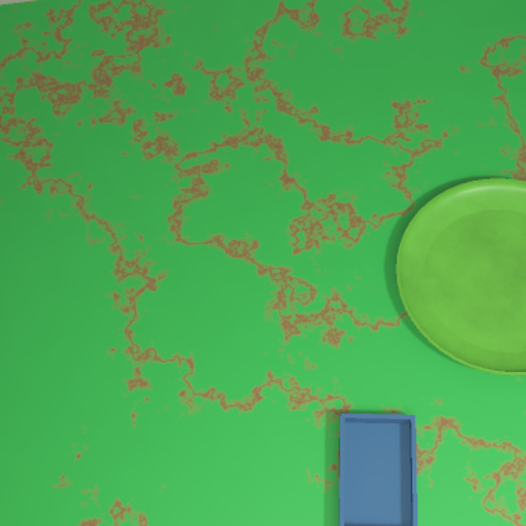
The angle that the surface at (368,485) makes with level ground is 0°.
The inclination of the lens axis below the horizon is 62°.
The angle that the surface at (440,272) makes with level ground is 0°.
